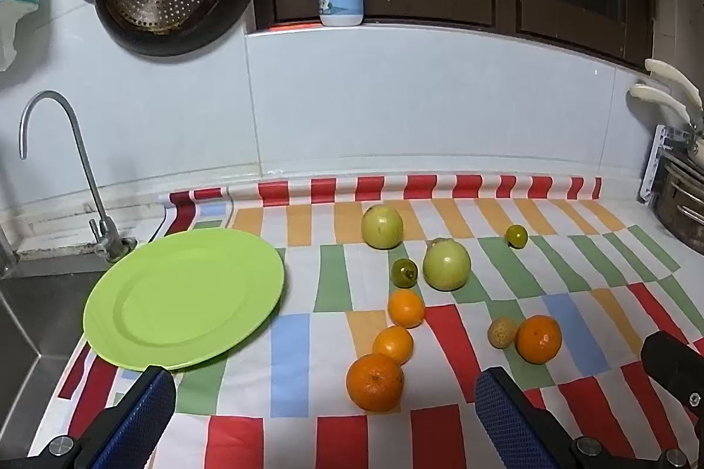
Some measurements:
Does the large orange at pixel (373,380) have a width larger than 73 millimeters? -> No.
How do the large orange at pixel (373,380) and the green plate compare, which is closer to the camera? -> The large orange.
